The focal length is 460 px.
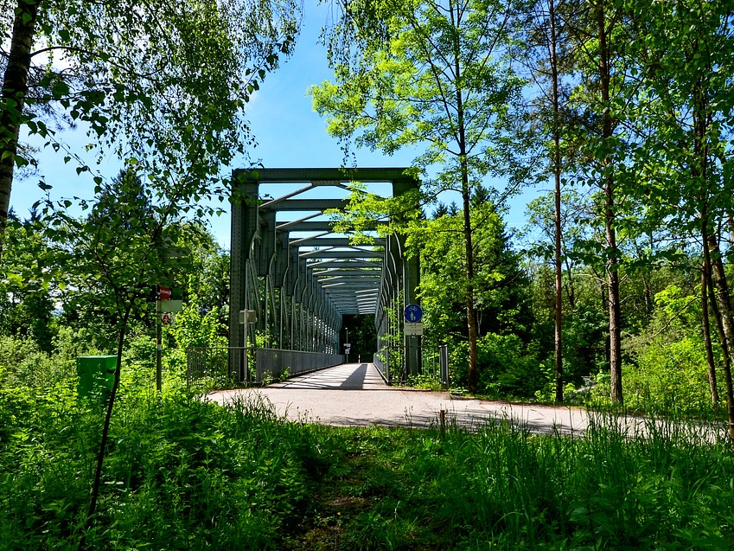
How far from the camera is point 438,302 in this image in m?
14.6

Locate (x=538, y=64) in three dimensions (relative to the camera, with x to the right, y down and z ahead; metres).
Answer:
(4.35, -5.31, 12.11)

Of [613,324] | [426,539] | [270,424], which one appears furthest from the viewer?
[613,324]

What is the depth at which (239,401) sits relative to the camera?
6.20 metres

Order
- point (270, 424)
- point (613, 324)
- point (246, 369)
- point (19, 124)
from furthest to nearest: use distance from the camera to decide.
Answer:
point (246, 369) > point (613, 324) > point (270, 424) > point (19, 124)

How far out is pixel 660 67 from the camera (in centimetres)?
363

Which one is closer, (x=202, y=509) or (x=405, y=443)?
(x=202, y=509)

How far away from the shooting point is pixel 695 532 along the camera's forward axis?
6.75 ft

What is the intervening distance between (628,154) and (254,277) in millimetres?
15015

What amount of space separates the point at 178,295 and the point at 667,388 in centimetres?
1097

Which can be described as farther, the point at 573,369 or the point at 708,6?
the point at 573,369

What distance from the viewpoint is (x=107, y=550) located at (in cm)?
258

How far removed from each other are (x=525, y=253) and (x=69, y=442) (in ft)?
34.5

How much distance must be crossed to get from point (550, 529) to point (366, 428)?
460 centimetres

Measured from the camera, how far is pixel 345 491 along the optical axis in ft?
13.5

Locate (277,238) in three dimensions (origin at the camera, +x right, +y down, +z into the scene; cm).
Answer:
(-431, -173, 2266)

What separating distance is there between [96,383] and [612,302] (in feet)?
31.7

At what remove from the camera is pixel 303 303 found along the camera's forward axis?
1298 inches

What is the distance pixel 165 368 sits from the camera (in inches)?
506

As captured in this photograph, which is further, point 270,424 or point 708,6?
point 270,424

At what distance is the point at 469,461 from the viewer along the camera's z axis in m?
4.08

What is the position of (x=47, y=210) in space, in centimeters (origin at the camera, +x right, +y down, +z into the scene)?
(-201, -40, 295)

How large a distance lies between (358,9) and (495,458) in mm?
6251
